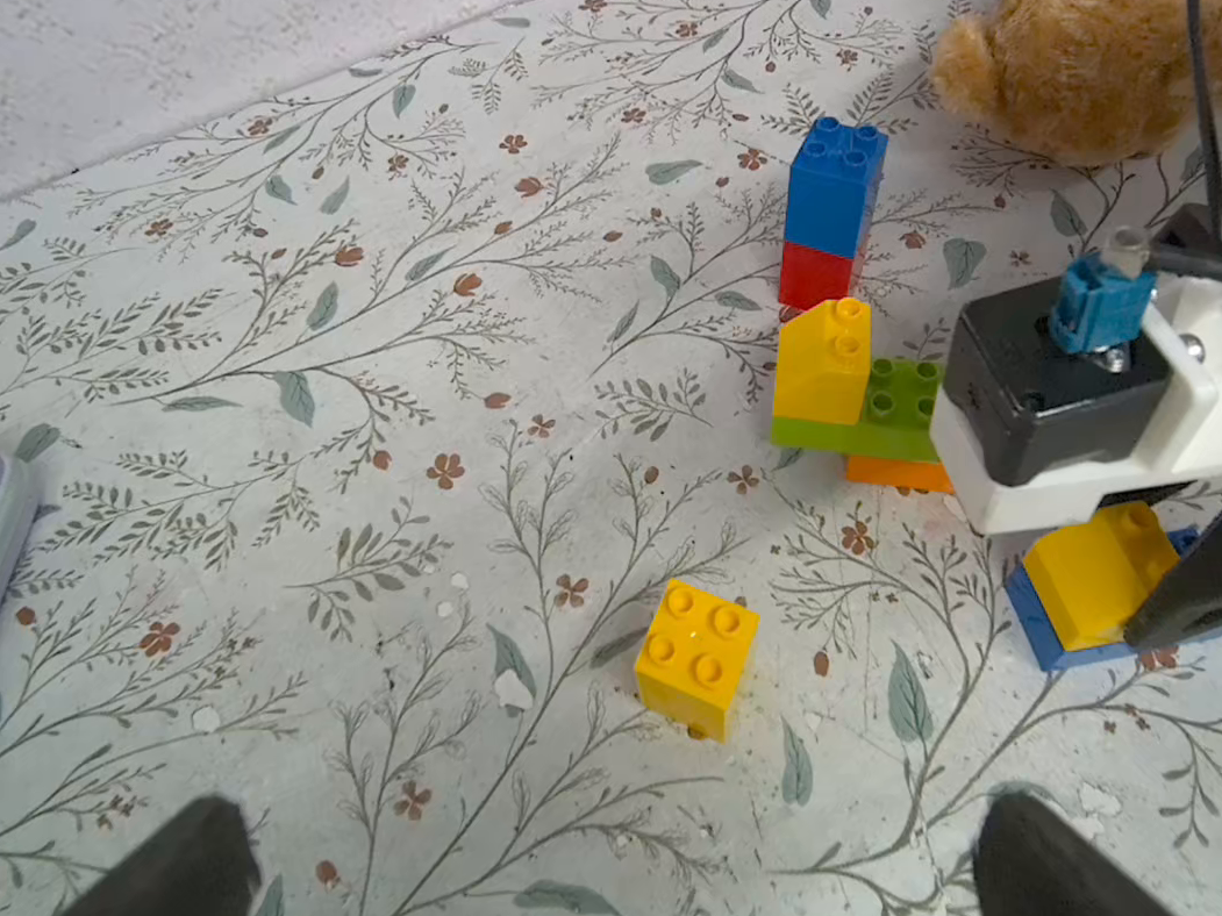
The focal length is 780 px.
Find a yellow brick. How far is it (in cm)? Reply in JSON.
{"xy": [698, 645], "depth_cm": 24.7}
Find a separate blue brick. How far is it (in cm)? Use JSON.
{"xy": [844, 151], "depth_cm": 31.5}
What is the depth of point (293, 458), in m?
0.351
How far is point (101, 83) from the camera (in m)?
0.488
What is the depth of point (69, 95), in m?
0.485
